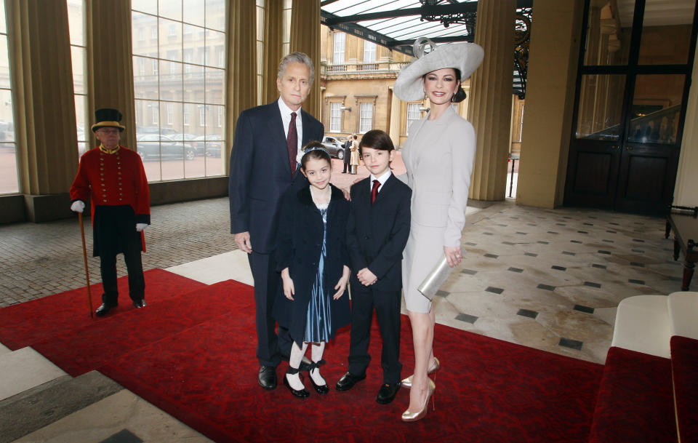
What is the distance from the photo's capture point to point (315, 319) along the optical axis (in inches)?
87.2

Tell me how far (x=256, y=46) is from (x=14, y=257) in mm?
7461

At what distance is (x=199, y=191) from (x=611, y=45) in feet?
29.3

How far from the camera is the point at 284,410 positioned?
7.05ft

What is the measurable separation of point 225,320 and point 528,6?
41.0 feet

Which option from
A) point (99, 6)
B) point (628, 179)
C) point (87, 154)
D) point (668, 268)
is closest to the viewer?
point (87, 154)

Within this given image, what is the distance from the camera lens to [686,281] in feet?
13.5

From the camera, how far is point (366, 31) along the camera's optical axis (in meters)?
17.3

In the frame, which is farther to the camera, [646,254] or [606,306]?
[646,254]

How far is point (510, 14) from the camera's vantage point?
962cm

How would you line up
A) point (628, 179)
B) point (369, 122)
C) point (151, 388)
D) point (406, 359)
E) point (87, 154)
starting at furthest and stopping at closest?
point (369, 122), point (628, 179), point (87, 154), point (406, 359), point (151, 388)

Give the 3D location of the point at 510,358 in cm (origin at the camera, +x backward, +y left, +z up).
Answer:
(-281, -101, -86)

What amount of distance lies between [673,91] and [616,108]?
93 centimetres

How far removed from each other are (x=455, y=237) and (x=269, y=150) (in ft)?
3.32

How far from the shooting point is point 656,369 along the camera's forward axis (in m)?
2.27

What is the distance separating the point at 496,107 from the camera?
9961 mm

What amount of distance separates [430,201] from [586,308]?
264 centimetres

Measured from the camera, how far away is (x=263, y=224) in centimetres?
228

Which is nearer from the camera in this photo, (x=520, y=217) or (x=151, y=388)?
(x=151, y=388)

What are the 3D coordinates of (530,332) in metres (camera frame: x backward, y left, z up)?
(-3.35, -1.35, -0.82)

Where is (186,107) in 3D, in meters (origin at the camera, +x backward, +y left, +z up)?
(-9.45, 3.42, 2.40)

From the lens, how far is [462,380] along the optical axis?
2512 millimetres

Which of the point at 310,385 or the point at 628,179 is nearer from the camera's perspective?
the point at 310,385
